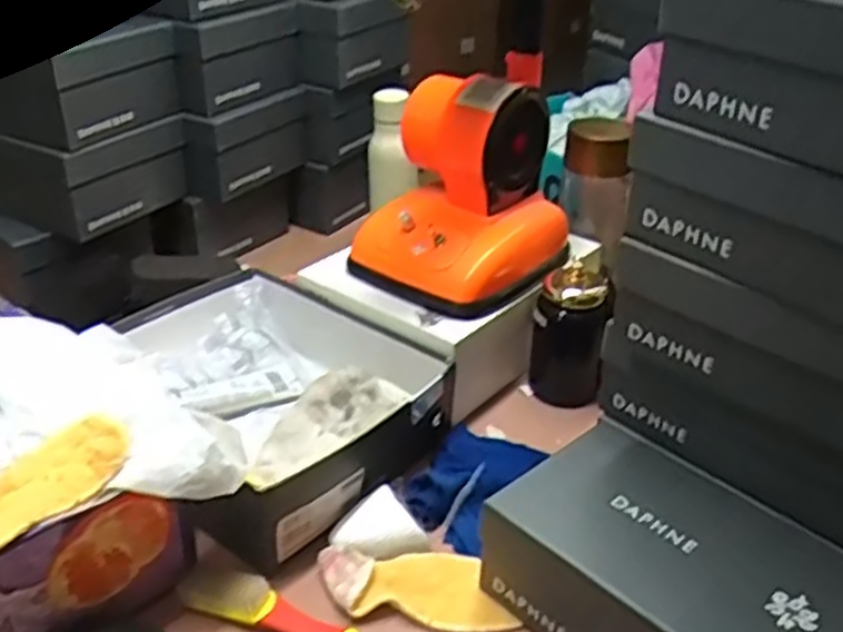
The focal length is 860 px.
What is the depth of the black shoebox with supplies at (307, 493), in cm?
85.8
